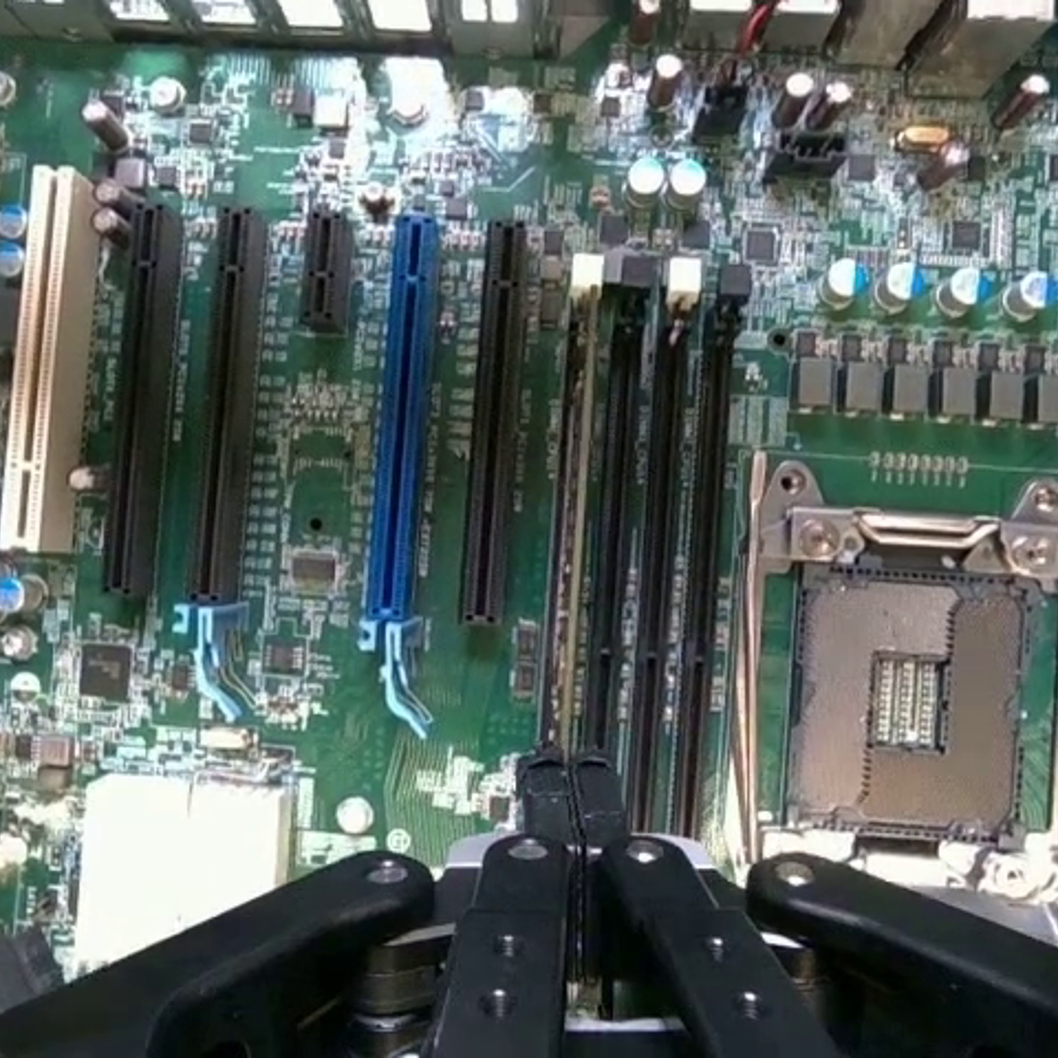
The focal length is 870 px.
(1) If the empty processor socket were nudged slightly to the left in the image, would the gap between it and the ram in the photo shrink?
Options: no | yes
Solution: yes
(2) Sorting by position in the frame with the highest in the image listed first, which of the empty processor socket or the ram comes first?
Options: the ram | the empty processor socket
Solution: the ram
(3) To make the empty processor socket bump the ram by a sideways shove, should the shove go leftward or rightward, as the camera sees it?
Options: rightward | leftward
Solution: leftward
